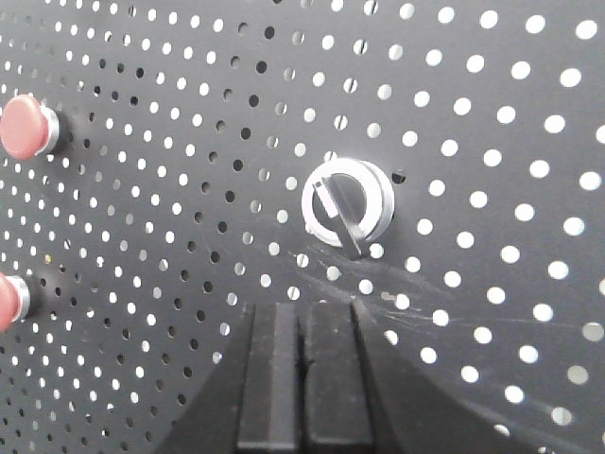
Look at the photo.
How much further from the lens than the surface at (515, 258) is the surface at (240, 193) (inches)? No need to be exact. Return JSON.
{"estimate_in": 2}
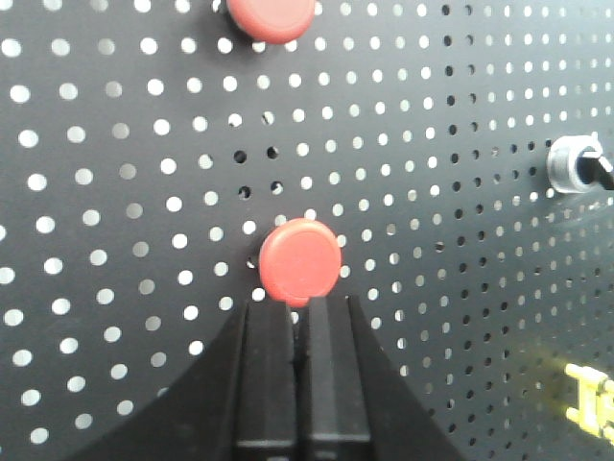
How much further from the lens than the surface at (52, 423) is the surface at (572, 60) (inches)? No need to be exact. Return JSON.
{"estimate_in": 5}
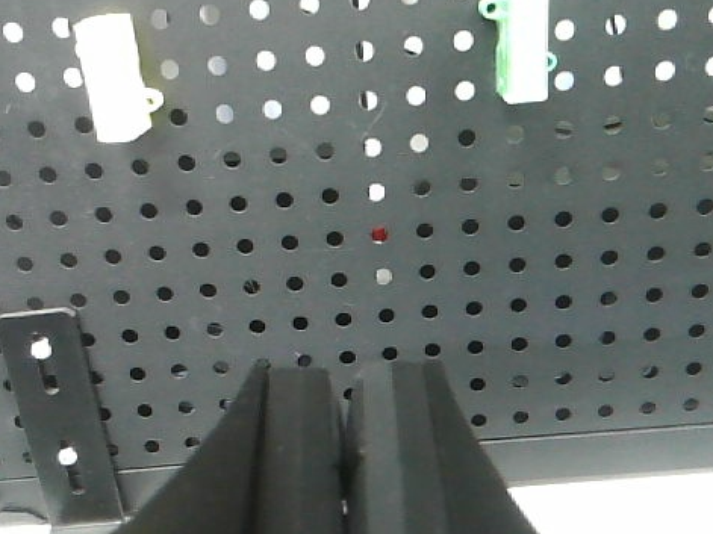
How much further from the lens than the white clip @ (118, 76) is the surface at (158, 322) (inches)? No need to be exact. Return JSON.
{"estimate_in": 2}
